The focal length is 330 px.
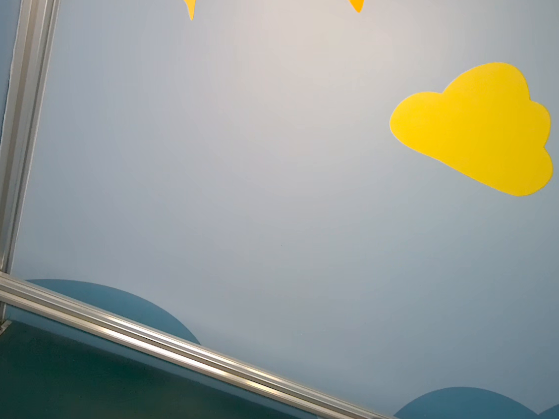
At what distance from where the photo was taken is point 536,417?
2.437 ft

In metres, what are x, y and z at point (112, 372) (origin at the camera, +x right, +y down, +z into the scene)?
(-0.273, 0.250, 0.480)

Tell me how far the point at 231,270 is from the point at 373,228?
226 millimetres

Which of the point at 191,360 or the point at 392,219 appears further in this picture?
the point at 392,219

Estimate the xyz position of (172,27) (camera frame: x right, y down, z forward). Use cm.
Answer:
(-14.0, -21.4, 42.9)

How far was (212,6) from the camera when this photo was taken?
436mm

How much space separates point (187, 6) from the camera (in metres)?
0.428

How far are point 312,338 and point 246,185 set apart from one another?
283 millimetres

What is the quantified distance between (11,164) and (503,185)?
70.6 centimetres

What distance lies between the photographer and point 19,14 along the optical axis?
0.369 m

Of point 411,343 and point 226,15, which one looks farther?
point 411,343

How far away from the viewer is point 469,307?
640 millimetres

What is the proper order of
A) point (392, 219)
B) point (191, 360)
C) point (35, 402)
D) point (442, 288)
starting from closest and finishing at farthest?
point (35, 402)
point (191, 360)
point (392, 219)
point (442, 288)

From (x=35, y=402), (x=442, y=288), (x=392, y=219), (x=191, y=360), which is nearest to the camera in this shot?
(x=35, y=402)

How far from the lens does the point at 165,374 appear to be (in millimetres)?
538

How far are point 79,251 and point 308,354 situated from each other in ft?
1.407

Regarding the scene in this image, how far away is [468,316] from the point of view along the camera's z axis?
0.644m

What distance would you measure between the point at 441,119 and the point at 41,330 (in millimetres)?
678

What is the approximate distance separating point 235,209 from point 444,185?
0.303 m

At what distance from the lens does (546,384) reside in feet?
2.362

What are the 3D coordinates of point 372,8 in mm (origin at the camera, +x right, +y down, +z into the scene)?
(103, -226, 481)

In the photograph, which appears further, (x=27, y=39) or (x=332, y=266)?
(x=332, y=266)

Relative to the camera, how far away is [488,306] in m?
0.647
